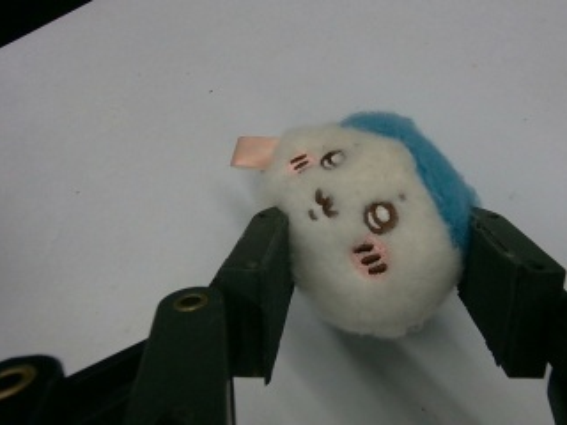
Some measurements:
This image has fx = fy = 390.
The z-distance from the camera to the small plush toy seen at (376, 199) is 7.4 cm.
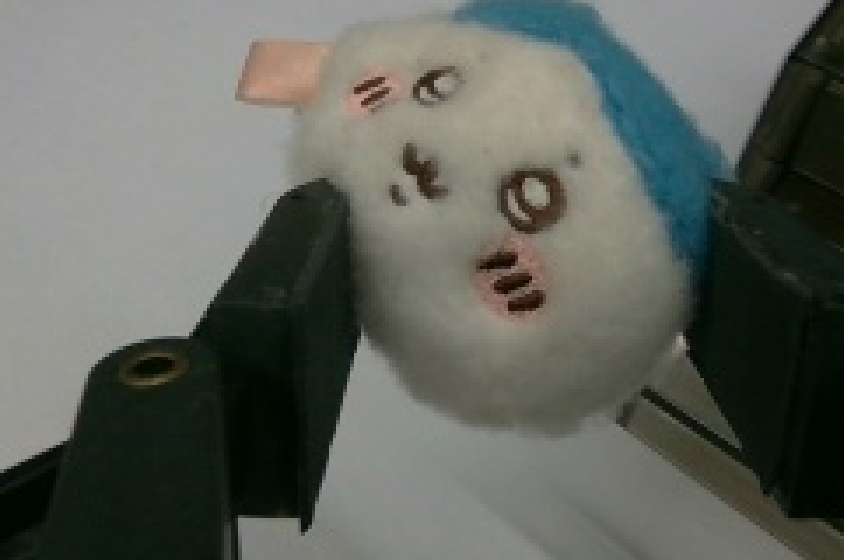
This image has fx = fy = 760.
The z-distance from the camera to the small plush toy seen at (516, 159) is 7.4 cm.
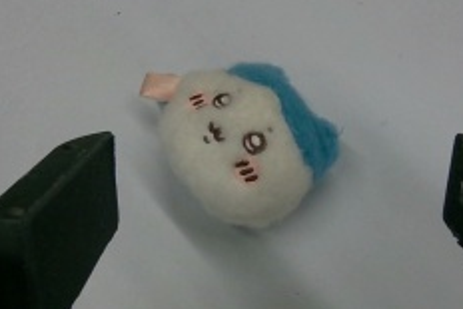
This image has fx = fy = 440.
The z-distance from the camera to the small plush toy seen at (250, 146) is 14.1 cm.
